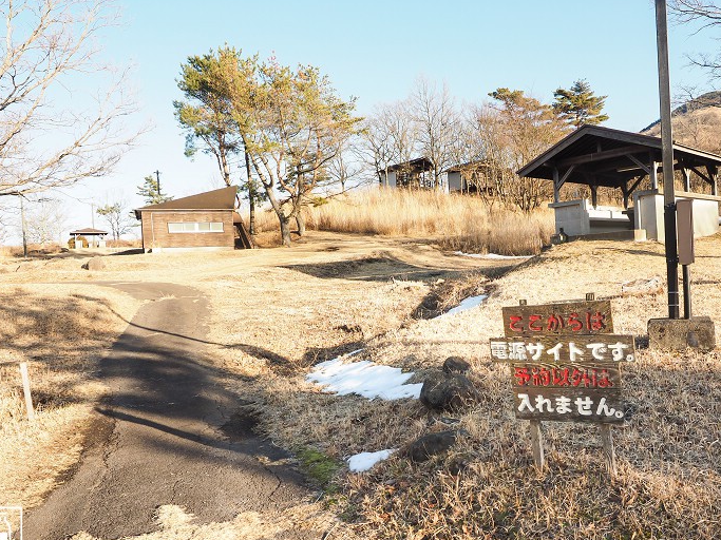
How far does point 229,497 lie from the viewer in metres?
4.64

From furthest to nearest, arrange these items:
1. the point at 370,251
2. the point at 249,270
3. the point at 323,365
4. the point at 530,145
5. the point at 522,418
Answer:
the point at 530,145 → the point at 370,251 → the point at 249,270 → the point at 323,365 → the point at 522,418

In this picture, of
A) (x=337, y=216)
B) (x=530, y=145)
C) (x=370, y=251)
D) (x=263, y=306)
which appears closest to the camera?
(x=263, y=306)

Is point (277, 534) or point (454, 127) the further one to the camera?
point (454, 127)

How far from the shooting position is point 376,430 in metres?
5.64

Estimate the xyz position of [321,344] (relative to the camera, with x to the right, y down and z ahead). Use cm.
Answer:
(-87, 167, 1156)

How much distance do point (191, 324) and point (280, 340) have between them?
2.79 metres

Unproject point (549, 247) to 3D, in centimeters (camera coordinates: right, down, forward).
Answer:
(596, -71, 1607)

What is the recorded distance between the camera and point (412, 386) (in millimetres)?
6621

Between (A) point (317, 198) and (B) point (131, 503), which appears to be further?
(A) point (317, 198)

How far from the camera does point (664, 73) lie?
6582mm

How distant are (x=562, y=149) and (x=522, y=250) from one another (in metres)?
7.77

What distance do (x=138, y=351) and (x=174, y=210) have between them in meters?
23.9

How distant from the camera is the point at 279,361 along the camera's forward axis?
10.5 meters

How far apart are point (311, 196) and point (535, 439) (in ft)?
101

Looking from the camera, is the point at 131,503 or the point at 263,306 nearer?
the point at 131,503

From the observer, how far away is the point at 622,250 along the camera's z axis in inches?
545

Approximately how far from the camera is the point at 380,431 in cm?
554

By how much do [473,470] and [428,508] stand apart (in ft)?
1.52

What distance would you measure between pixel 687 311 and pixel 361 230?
2958cm

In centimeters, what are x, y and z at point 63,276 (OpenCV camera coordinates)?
(-1262, 30, 2235)

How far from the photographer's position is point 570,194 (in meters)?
32.8

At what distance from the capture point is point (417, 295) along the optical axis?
14995 millimetres
